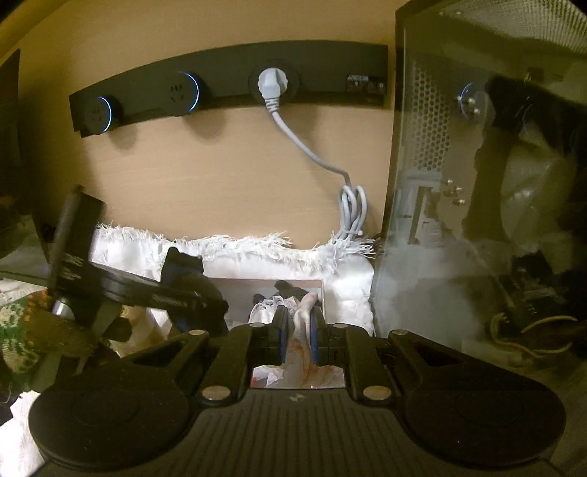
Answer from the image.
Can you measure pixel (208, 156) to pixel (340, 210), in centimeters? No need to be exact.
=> 21cm or so.
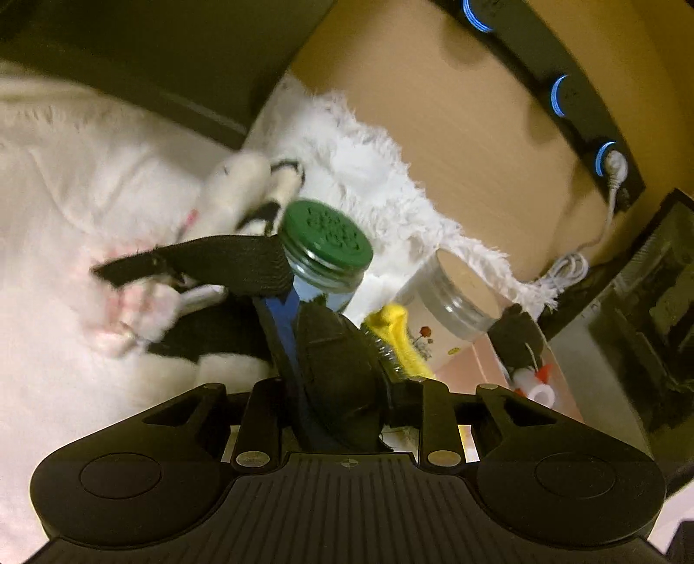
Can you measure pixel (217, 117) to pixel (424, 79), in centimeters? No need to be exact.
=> 24cm or so.
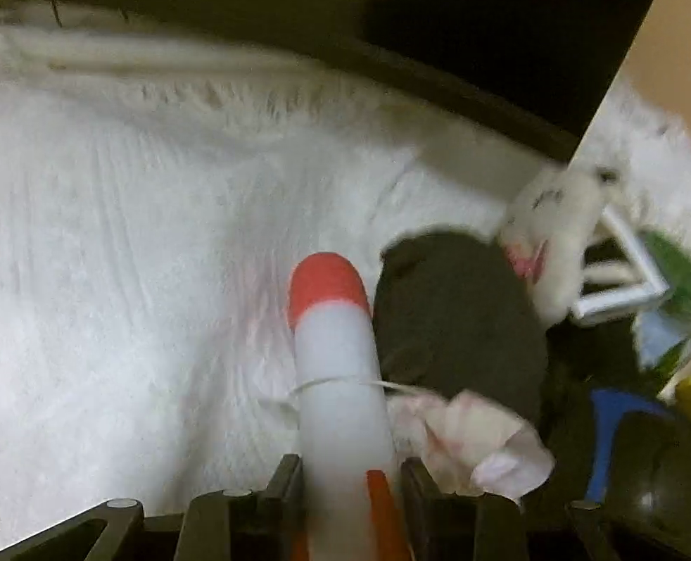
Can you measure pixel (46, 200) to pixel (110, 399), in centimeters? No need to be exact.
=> 9cm or so.
